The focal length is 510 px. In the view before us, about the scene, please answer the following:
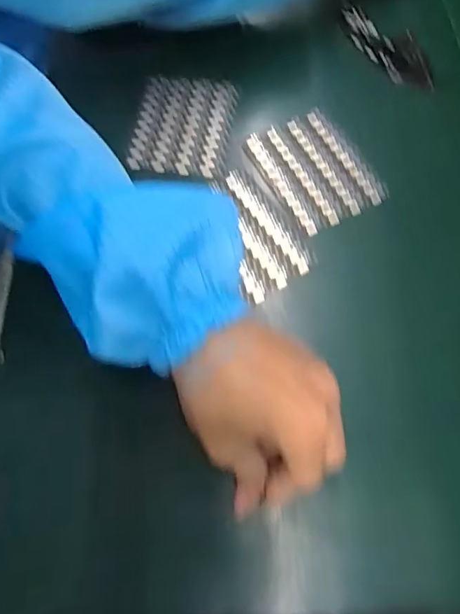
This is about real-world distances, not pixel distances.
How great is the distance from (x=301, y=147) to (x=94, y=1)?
0.203 m

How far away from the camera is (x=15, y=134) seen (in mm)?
269

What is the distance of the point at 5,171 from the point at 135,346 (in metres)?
0.116

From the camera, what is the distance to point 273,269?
0.371 m

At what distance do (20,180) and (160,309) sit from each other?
10.4cm

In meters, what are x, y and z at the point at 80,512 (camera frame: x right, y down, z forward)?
(-0.091, 0.121, 0.341)

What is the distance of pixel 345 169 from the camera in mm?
402

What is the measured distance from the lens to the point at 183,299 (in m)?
0.261

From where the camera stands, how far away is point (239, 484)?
302 mm

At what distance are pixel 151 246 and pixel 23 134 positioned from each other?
0.096 meters

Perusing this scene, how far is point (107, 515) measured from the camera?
34.2cm

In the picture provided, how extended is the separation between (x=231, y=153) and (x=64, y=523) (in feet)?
0.949

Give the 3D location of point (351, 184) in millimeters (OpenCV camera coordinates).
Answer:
(100, -103, 396)

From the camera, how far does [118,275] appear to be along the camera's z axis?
0.827ft

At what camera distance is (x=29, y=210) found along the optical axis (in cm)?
28.3

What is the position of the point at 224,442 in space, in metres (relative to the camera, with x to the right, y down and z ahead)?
(-0.002, 0.065, 0.273)

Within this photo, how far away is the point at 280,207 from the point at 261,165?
44 millimetres

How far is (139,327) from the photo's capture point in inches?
10.16
